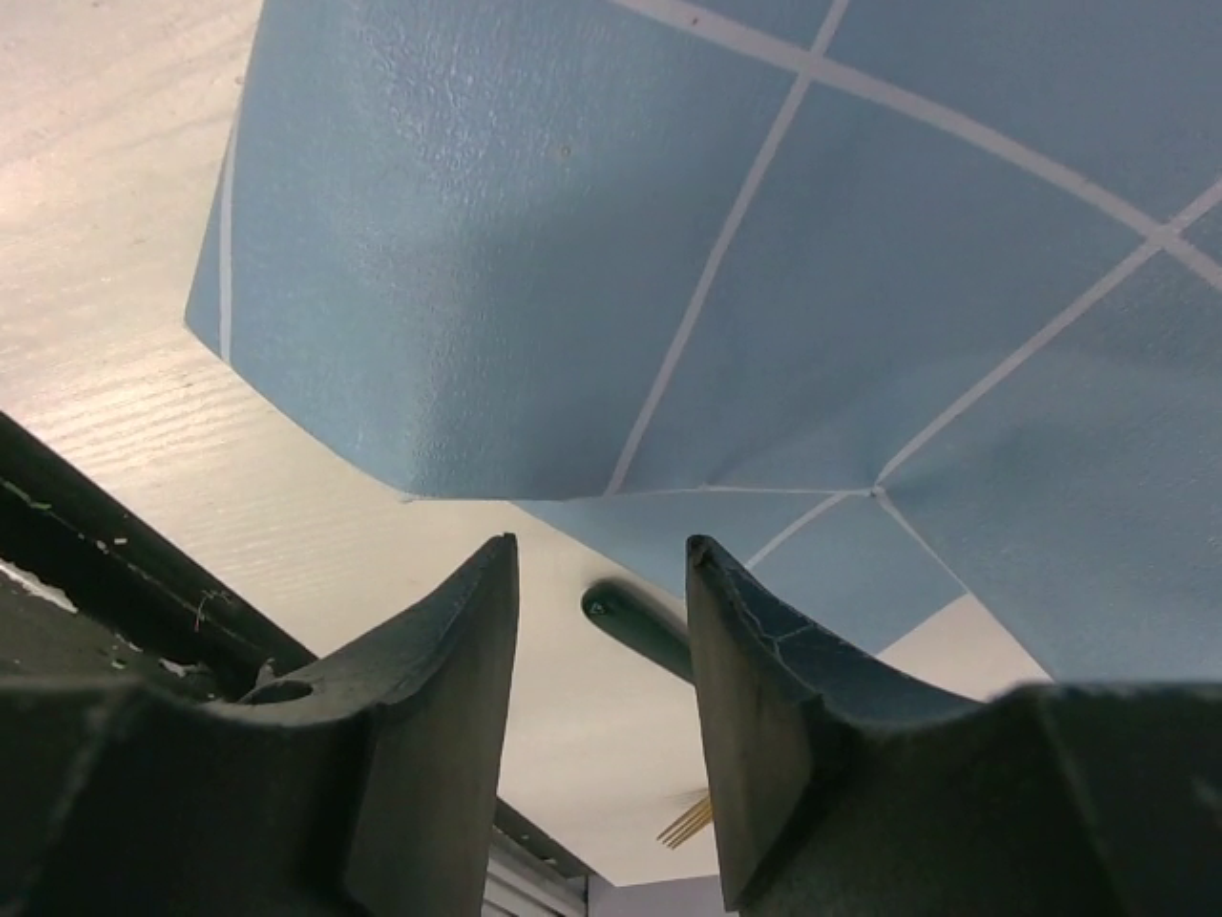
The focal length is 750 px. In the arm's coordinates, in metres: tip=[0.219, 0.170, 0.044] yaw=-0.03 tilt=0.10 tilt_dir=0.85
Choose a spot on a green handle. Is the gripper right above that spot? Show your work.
Green handle: at (613, 610)
Going straight down, the gripper lands at: (593, 427)
Error right in the picture ≈ 0.005 m
Error up in the picture ≈ -0.070 m
Picture right, in the arm's axes = (cos(yaw), sin(yaw)) = (cos(-0.03), sin(-0.03)) = (1.000, -0.030)
Picture up, in the arm's axes = (-sin(yaw), cos(yaw)) = (0.030, 1.000)
Move = error right × picture right + error up × picture up = 0.005 × (1.000, -0.030) + (-0.070) × (0.030, 1.000) = (0.003, -0.070) m
Goal = tip + move = (0.219, 0.170) + (0.003, -0.070) = (0.222, 0.100) m
Distance to move = √(0.003² + (-0.070)²) = 0.070 m
Lined up (within 0.02 m)? 0.070 ≥ 0.02, so no
